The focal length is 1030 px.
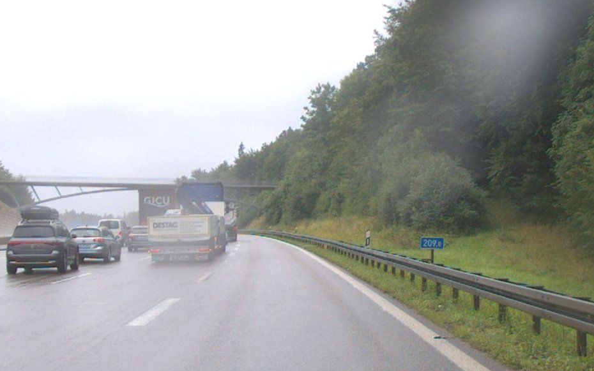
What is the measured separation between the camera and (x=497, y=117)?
6147 cm

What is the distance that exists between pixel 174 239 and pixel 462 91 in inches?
1367

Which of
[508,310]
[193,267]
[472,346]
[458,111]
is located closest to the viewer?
[472,346]

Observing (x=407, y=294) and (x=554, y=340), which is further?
(x=407, y=294)

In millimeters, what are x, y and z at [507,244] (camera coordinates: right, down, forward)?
(10223, 2707, 49807)

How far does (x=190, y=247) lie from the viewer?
50.5 meters

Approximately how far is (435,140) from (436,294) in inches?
2292

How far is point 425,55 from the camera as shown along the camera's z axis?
70.8m

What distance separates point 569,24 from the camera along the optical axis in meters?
47.3

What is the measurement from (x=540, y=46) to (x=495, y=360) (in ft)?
139

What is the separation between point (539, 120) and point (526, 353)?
4444cm

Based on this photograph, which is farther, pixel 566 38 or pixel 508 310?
pixel 566 38

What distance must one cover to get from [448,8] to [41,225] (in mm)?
52297

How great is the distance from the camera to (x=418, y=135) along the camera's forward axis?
68678mm

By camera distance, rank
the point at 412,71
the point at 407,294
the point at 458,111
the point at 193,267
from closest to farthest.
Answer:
the point at 407,294, the point at 193,267, the point at 458,111, the point at 412,71

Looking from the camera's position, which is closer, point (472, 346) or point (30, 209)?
point (472, 346)

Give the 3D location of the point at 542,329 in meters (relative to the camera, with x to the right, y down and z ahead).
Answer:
(3.17, 1.76, 13.18)

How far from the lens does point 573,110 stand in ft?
150

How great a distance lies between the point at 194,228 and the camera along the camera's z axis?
4245 cm

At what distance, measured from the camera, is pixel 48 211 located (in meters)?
32.9

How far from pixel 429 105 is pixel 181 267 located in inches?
1325

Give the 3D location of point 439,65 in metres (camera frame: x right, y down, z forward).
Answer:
(9.84, -7.89, 71.13)

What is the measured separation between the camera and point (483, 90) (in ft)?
217
